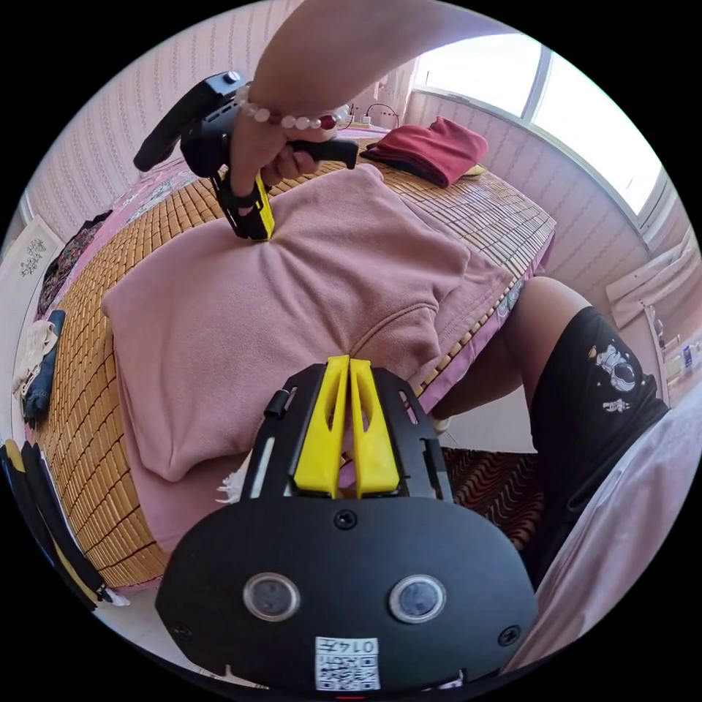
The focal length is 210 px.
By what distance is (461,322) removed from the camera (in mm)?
224

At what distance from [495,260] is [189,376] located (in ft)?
1.55

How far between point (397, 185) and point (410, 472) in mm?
547

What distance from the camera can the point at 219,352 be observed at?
5.91 inches

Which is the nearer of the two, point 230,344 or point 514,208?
point 230,344

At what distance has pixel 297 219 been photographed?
8.13 inches

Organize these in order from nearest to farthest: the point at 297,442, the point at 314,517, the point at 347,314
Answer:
the point at 314,517 → the point at 297,442 → the point at 347,314

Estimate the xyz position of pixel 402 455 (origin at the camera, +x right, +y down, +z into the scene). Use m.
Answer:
(0.017, 0.036, 0.068)

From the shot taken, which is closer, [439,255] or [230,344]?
[230,344]

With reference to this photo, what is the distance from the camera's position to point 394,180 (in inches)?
15.39

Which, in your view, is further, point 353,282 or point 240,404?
point 353,282

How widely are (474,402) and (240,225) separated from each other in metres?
0.64

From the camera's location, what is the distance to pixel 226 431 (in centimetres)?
13.4

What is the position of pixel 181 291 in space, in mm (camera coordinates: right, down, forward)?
(-179, -68, 161)

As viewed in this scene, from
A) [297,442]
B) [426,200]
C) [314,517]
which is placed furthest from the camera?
[426,200]

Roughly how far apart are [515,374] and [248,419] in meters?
0.48

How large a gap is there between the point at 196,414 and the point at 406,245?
0.27 meters

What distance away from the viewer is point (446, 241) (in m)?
0.22

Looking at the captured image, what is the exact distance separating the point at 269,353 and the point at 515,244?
0.54 m

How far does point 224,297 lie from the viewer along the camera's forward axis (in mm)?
163

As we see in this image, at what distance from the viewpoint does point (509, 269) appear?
0.982ft

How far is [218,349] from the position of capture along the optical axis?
0.15 meters

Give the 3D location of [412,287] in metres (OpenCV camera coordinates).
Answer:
(0.057, -0.068, 0.192)
